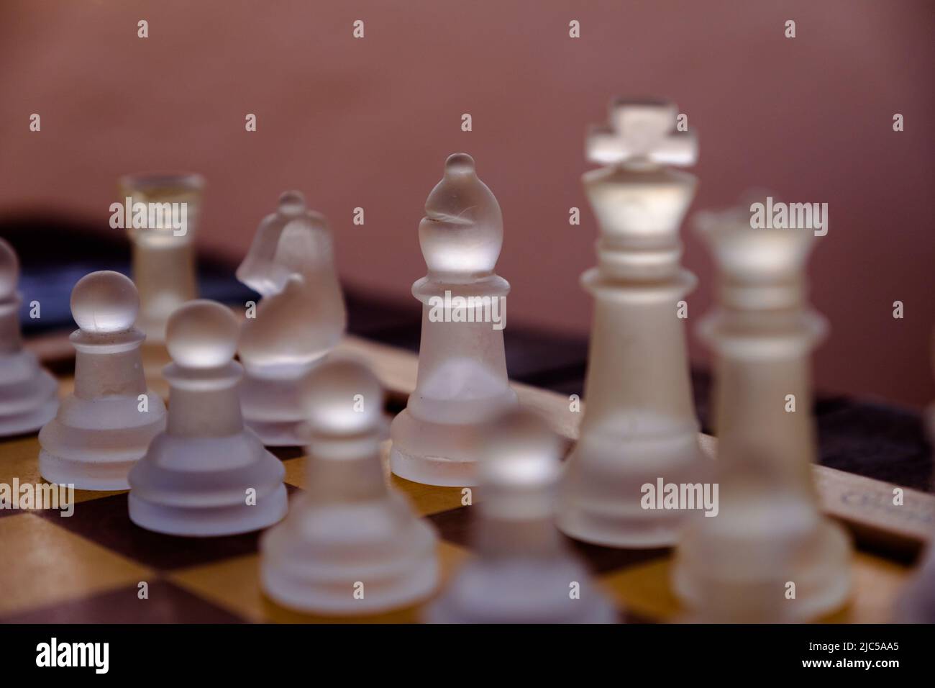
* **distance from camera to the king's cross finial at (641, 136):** 29 cm
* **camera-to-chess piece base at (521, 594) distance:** 25 cm
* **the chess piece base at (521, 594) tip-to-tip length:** 2 cm
